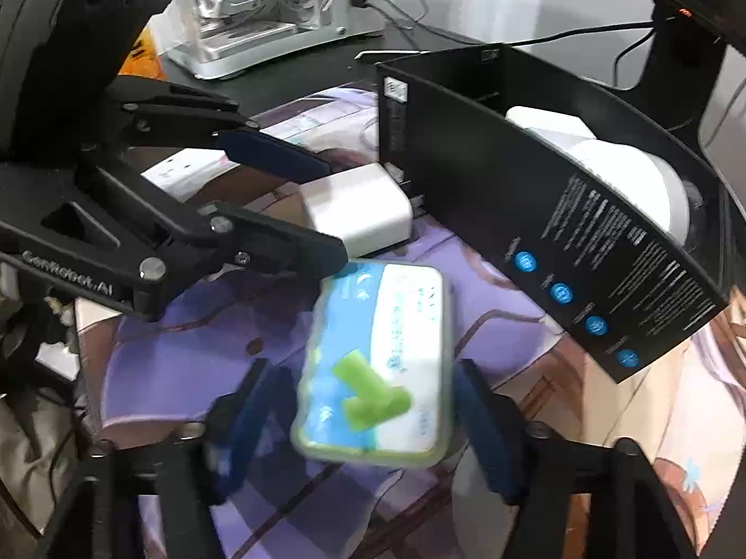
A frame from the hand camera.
Of two statements, 'the black open box at (564, 211) is left of the centre' and 'the black open box at (564, 211) is right of the centre', which is false, the first or the second?
Answer: the first
Sliding the black open box at (564, 211) straight sideways out of the frame, which way is the longer trip, left or right?
Answer: left
